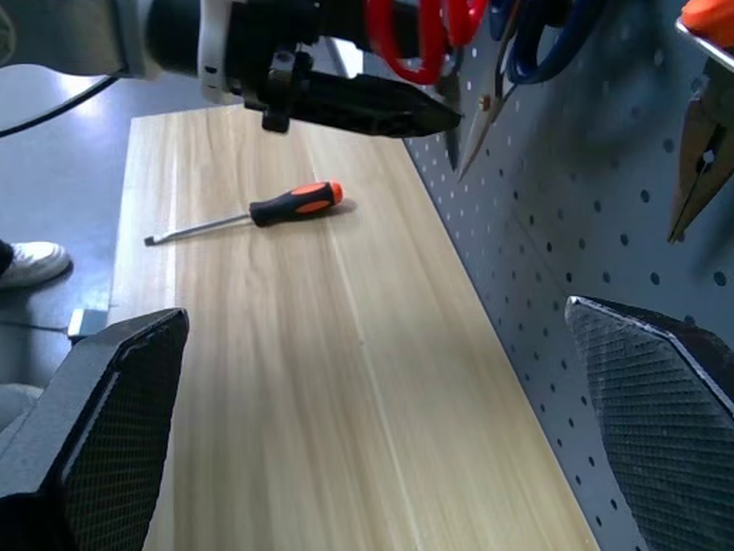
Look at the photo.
Q: Which has the larger depth value, pixel x=282, y=101 or the small screwdriver seen at x=258, y=210?
a: pixel x=282, y=101
b: the small screwdriver seen at x=258, y=210
A: b
Q: How far is pixel x=59, y=43 from where the picture was taken?
a: 0.45 metres
b: 0.14 metres
c: 0.25 metres
d: 0.08 metres
A: c
Q: what depth is pixel x=592, y=175 at
a: 0.46 metres
b: 0.27 metres
A: b
